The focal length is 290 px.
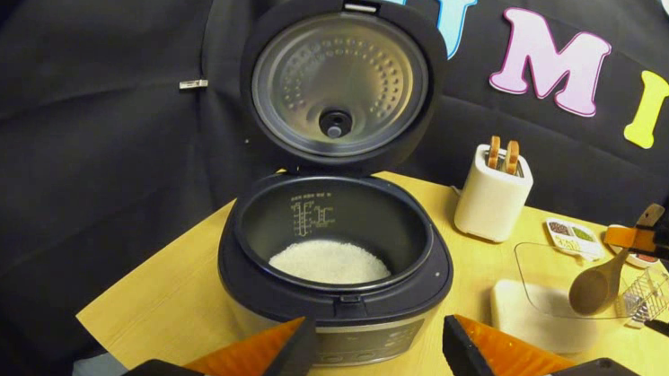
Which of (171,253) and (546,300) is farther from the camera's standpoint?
(171,253)

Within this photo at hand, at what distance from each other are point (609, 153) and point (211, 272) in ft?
3.495

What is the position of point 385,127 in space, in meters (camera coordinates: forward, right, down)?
(0.352, 0.063, -0.087)

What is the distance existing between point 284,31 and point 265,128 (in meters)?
0.134

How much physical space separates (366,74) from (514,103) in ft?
1.867

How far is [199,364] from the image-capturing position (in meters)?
0.087

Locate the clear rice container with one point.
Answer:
(556, 296)

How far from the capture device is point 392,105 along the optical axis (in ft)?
1.088

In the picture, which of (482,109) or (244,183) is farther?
(244,183)

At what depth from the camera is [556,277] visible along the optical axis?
393 mm

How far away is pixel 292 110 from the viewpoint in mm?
335

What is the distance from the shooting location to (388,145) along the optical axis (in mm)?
363

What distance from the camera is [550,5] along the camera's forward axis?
47.1 centimetres

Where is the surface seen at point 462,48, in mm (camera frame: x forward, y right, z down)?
(628, 327, -432)

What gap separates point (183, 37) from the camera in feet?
2.238

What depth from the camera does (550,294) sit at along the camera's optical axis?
0.328 m

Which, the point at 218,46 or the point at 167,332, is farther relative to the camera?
the point at 218,46

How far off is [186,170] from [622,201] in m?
1.488
